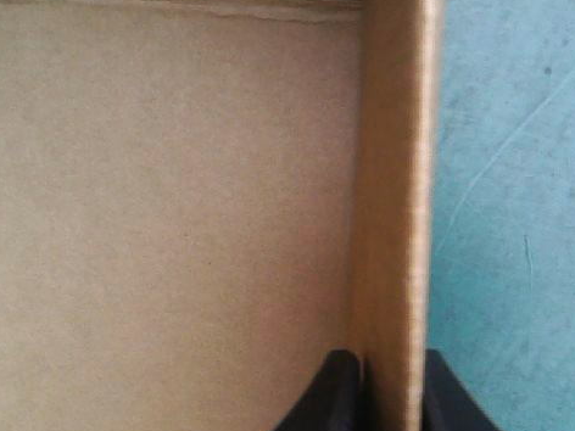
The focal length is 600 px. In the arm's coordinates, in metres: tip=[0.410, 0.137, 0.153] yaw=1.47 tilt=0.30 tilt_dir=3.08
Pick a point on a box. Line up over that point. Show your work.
Box: at (210, 141)
Spot straight below the gripper: (381, 394)
Error right in the image ≈ -0.054 m
Error up in the image ≈ 0.056 m
Image right, in the arm's axes = (cos(yaw), sin(yaw)) = (cos(1.47), sin(1.47)) = (0.101, 0.995)
Image up, in the arm's axes = (-sin(yaw), cos(yaw)) = (-0.995, 0.101)
Move = error right · image right + error up · image up = -0.054 · (0.101, 0.995) + 0.056 · (-0.995, 0.101) = (-0.061, -0.048) m
New position = tip + move = (0.410, 0.137) + (-0.061, -0.048) = (0.349, 0.089) m
Distance to move = √((-0.061)² + (-0.048)²) = 0.078 m
Lined up before the move (within 0.02 m)? 0.078 ≥ 0.02, so no
